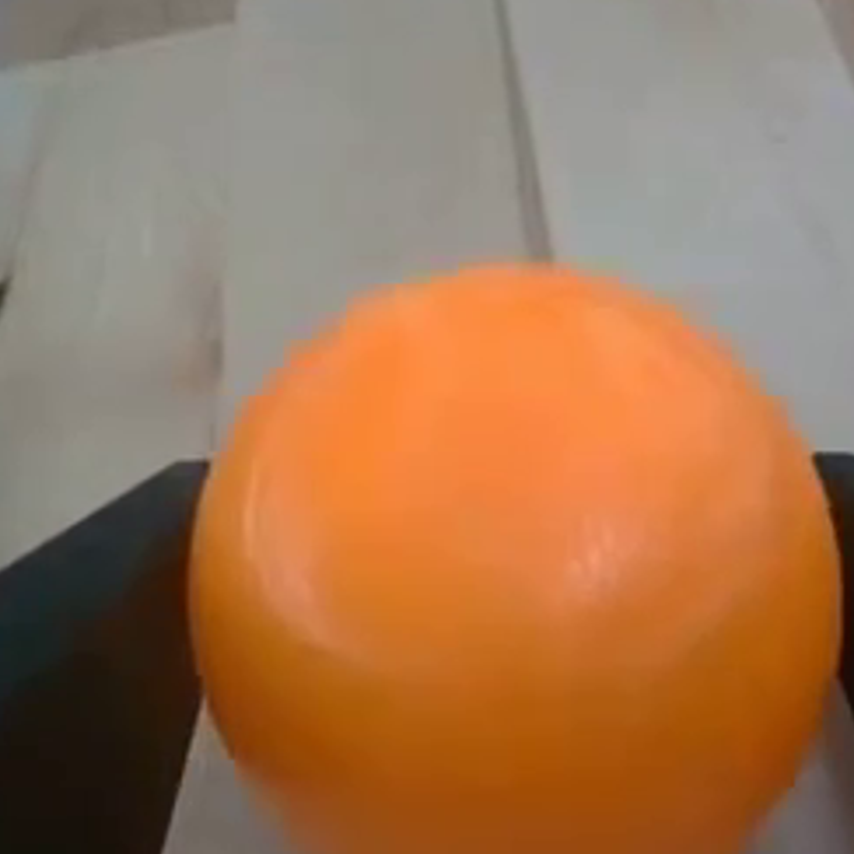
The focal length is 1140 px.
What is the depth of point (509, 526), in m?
0.073
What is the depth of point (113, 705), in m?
0.078
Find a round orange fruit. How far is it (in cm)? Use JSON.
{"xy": [516, 586], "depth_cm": 7.2}
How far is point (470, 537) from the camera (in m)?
0.073
